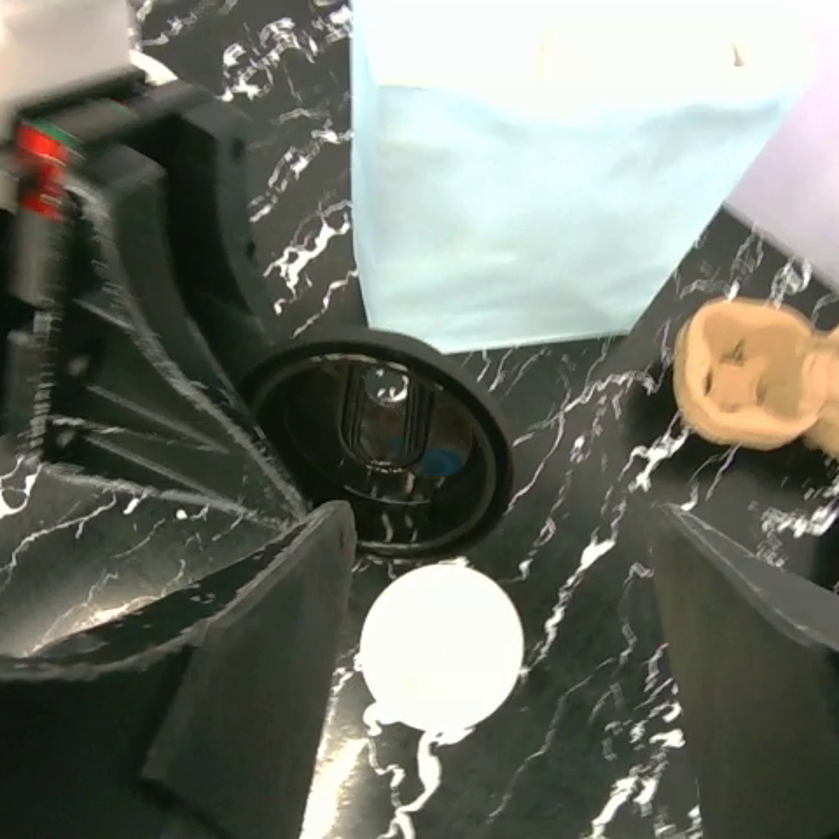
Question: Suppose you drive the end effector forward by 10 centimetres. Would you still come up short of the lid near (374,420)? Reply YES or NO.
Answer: NO

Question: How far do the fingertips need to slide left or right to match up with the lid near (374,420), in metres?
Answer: 0.040 metres to the left

